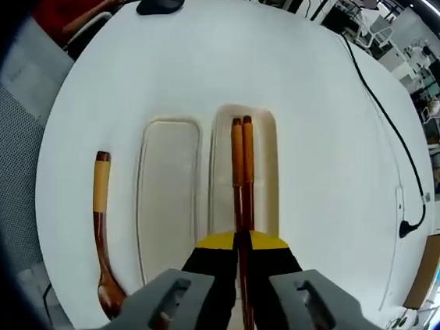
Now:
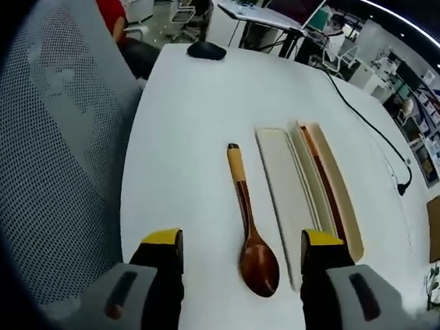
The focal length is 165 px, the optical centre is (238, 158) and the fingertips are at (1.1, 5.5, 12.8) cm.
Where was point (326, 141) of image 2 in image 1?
[276, 144]
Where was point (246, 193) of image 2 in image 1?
[100, 229]
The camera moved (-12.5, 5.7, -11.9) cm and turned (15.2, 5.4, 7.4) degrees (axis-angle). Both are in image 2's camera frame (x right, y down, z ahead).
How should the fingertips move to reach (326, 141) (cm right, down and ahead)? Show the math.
In image 1: (276, 144)
Lens distortion: too large to triangulate
Depth ≈ 24.6 cm
Right of the camera ≈ 14.6 cm
Down from the camera ≈ -2.8 cm
From the fingertips = (right, down, depth) - fingertips = (14.6, -2.8, 24.6) - (1.1, 5.5, 12.8) = (13.5, -8.3, 11.8) cm
Between the fingers? no
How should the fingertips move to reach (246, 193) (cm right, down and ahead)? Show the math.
In image 1: (100, 229)
Lens distortion: too large to triangulate
Depth ≈ 18.2 cm
Right of the camera ≈ 0.8 cm
Down from the camera ≈ 4.0 cm
From the fingertips = (right, down, depth) - fingertips = (0.8, 4.0, 18.2) - (1.1, 5.5, 12.8) = (-0.3, -1.5, 5.4) cm
Between the fingers? no
